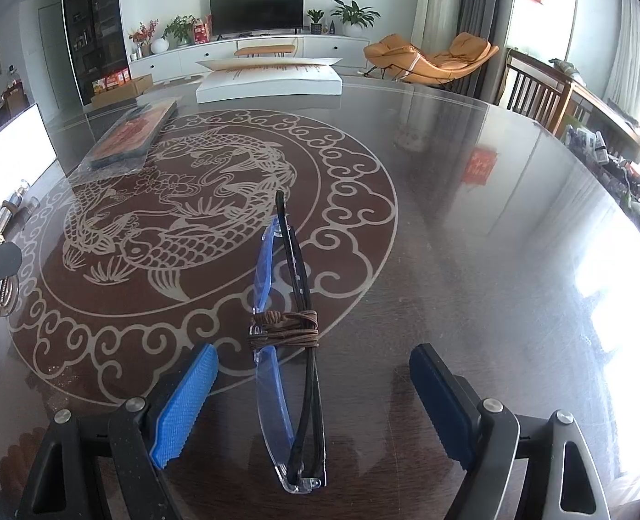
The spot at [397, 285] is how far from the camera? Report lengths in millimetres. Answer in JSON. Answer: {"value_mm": 150}
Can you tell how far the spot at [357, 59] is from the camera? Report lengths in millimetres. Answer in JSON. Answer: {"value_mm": 2186}
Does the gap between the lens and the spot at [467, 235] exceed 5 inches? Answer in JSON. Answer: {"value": true}
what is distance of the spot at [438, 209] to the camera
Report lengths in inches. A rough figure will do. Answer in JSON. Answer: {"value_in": 8}
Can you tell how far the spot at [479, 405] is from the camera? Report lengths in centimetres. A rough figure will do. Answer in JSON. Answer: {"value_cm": 7}
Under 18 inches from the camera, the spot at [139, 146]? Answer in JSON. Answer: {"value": true}
